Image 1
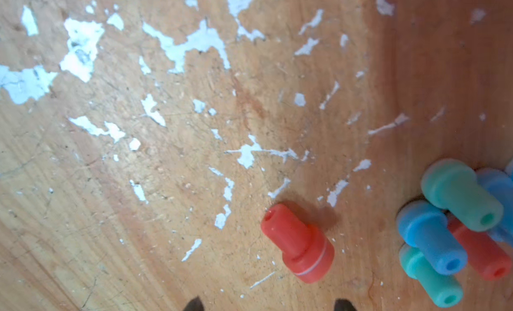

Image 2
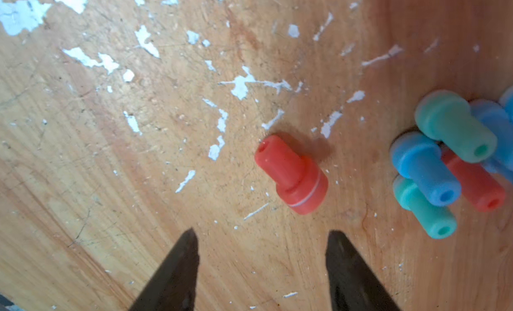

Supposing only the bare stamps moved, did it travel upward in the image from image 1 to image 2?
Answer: yes
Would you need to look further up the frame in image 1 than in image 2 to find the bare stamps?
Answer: no
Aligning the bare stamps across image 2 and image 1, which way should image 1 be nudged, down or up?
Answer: up
